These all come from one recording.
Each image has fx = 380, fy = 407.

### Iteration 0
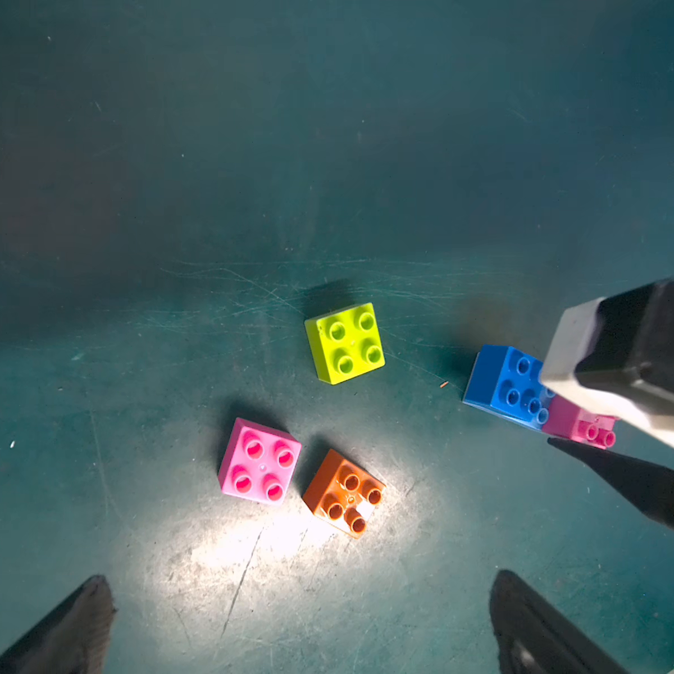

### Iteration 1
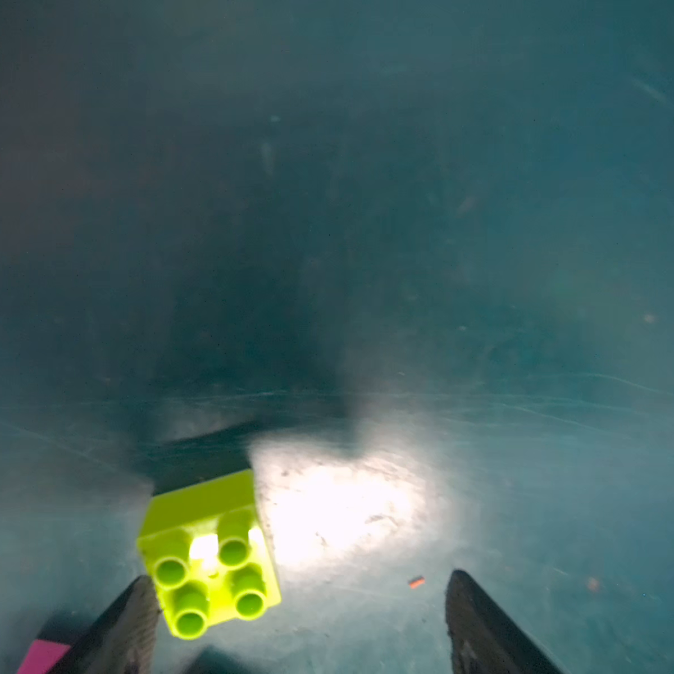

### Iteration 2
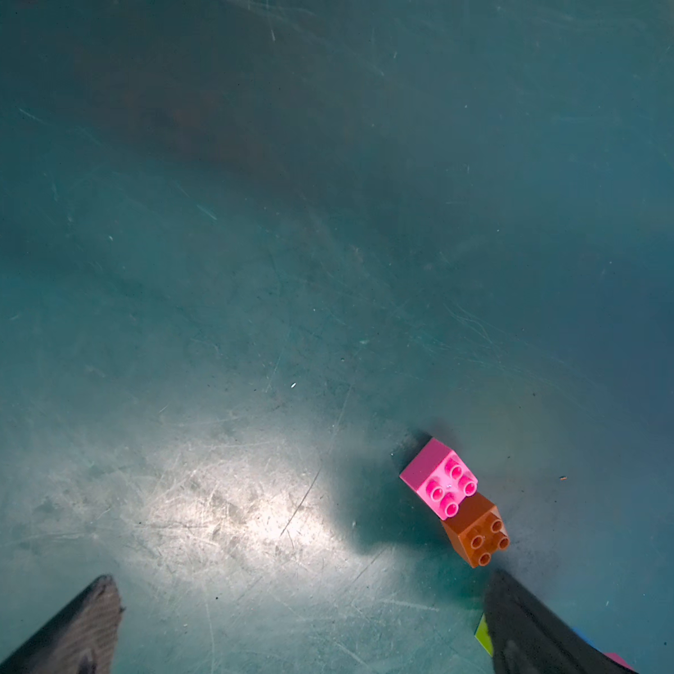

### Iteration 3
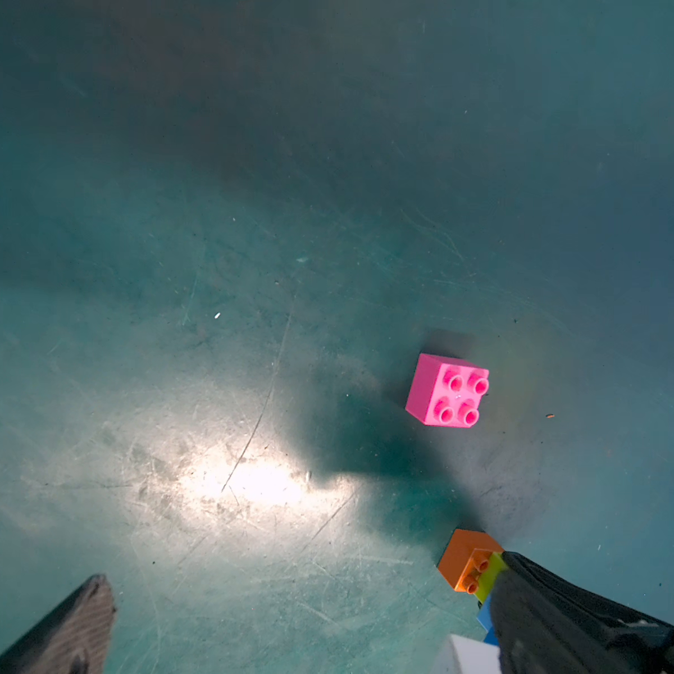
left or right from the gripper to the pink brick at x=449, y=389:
right
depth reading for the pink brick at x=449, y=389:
19.4 centimetres
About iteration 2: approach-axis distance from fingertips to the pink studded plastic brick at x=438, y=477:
10.3 centimetres
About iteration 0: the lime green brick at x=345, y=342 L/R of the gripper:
right
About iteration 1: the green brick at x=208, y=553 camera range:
10.3 centimetres
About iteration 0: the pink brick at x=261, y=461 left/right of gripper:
left
